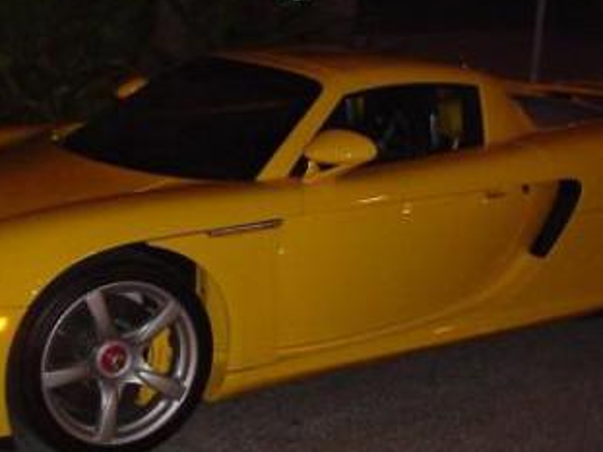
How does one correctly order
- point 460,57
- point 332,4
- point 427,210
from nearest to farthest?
point 427,210 < point 332,4 < point 460,57

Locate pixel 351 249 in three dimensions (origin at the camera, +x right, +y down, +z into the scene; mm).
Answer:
(175, 81, 4660)

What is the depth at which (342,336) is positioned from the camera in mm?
4726

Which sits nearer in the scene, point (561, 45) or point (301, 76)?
point (301, 76)

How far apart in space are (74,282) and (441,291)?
1.51 m

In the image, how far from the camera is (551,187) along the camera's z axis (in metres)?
5.25

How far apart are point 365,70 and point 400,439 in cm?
140

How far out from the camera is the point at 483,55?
44.4 feet

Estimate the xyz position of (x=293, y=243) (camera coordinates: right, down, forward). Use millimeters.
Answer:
(-27, 59, 4518)

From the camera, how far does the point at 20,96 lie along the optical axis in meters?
7.44

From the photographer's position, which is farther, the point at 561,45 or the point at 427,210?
the point at 561,45

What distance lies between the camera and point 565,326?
234 inches

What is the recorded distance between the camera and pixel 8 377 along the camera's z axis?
404 cm

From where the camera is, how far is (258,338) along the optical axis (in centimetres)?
449

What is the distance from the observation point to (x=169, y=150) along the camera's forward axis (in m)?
4.89

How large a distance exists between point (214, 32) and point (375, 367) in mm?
3725

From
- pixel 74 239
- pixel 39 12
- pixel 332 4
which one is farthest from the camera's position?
pixel 332 4

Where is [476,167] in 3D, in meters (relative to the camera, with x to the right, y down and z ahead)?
(0.66, -0.22, 5.05)

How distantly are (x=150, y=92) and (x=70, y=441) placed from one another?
5.80ft

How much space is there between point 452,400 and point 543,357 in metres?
0.68

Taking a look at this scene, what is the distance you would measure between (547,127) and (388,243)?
123cm

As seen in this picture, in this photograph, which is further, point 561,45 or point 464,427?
point 561,45

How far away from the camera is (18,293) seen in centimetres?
399
